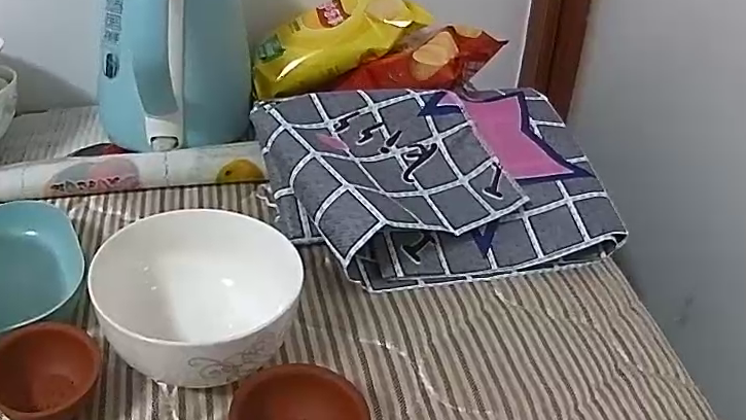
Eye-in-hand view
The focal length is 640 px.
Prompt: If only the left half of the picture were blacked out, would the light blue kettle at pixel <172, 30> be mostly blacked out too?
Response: yes

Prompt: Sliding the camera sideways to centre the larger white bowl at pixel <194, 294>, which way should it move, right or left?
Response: left

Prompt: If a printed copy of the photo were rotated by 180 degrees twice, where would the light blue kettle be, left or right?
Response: left

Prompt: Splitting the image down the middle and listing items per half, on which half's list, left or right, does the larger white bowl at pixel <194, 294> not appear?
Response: right

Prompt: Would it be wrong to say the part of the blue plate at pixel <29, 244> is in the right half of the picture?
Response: yes

